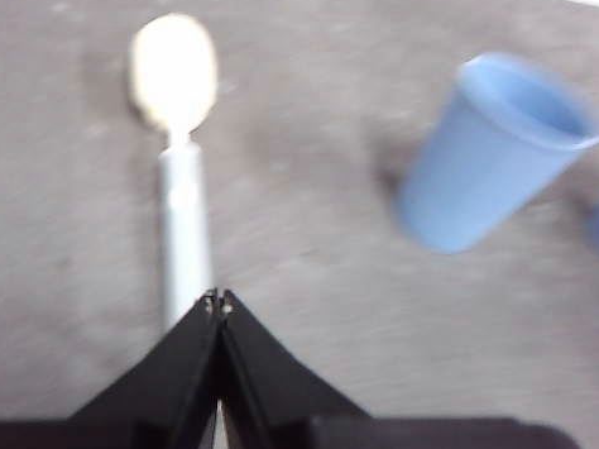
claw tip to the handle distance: 17.4 cm
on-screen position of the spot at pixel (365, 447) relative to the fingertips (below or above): below
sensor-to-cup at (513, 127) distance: 30.8 cm
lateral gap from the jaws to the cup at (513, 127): 15.8 cm to the right
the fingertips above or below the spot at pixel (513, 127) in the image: below
